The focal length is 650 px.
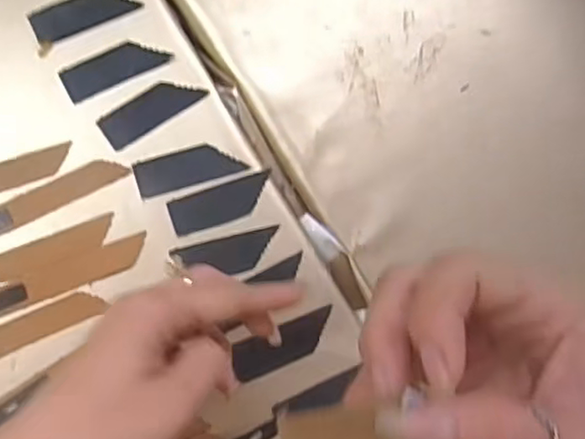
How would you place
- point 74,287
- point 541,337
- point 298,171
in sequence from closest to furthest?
point 541,337 → point 74,287 → point 298,171

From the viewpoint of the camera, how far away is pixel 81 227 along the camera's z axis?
36.6cm

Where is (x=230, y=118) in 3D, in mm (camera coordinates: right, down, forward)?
(-39, -62, 398)

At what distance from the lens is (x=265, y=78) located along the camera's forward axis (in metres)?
0.40

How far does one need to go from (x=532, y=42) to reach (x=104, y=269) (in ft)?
1.03

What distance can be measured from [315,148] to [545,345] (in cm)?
20.9

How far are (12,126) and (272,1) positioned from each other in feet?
0.58

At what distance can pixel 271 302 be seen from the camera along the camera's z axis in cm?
31.0

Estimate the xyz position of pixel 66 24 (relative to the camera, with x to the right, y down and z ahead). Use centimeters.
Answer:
(-13.7, -11.8, 38.0)

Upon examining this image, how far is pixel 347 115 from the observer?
0.41m

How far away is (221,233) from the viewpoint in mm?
386

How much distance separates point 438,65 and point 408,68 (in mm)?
20

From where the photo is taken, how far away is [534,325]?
223 mm

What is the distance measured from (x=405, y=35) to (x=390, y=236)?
0.422ft

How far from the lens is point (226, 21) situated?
39.9 cm

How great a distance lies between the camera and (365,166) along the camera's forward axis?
0.41 metres

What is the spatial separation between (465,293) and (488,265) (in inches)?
0.45

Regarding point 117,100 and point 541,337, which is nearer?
point 541,337

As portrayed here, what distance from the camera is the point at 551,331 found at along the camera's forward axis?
0.730 ft

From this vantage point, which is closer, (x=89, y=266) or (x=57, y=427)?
(x=57, y=427)

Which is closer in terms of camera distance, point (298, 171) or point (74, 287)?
point (74, 287)

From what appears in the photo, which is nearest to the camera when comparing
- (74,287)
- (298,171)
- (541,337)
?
(541,337)

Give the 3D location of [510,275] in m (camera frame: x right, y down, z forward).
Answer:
(0.067, 0.018, 0.215)
